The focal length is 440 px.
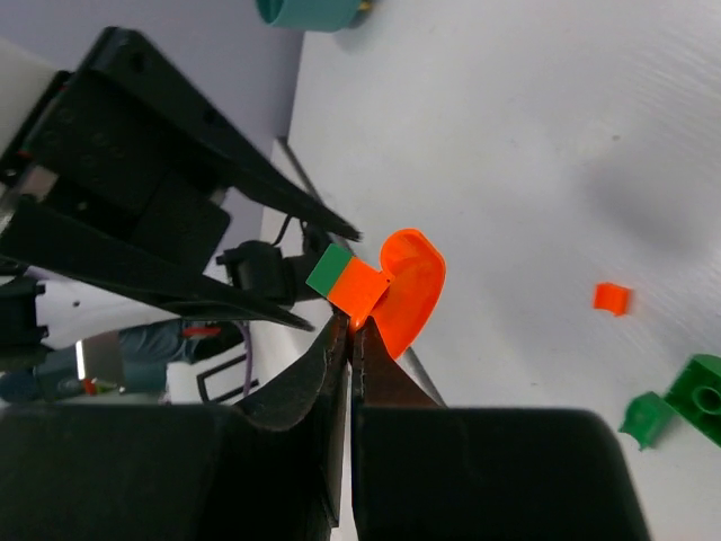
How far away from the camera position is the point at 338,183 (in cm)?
58.6

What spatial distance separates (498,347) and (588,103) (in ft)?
0.627

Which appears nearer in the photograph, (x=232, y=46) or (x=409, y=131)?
(x=409, y=131)

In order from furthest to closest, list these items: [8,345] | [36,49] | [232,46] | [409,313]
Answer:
1. [232,46]
2. [36,49]
3. [8,345]
4. [409,313]

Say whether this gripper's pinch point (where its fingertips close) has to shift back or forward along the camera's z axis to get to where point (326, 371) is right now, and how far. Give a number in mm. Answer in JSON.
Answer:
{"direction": "back", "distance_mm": 56}

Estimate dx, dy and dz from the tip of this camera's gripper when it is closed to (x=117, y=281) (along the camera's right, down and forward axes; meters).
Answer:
(-0.092, -0.013, 0.021)

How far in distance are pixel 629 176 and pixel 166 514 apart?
0.283 m

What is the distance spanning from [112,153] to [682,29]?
0.273 metres

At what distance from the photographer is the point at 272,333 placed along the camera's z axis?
95.0 cm

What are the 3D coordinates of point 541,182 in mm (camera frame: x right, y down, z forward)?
(118, -59, 304)

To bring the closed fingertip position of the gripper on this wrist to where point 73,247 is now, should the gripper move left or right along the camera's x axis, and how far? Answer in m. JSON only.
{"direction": "left", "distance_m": 0.103}

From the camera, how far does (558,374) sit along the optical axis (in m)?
0.309

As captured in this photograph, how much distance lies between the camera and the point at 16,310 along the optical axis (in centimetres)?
44.1

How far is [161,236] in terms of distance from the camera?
0.679ft

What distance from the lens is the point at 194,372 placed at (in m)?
2.104

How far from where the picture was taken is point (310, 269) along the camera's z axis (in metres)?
0.574

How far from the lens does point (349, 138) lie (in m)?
0.542

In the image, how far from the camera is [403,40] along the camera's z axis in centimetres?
42.2

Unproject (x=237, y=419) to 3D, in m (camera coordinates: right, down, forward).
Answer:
(-0.011, 0.012, 0.036)

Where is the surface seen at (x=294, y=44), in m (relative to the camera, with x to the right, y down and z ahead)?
(-0.115, -0.343, 0.675)

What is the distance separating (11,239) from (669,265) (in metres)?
0.296

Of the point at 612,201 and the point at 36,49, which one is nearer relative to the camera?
the point at 612,201

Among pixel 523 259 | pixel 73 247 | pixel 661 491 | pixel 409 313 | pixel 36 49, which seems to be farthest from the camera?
pixel 36 49

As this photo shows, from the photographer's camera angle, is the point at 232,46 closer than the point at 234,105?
Yes

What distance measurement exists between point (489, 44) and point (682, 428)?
28.3 centimetres

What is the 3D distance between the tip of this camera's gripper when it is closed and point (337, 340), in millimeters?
35

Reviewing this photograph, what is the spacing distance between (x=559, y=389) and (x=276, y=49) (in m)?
0.615
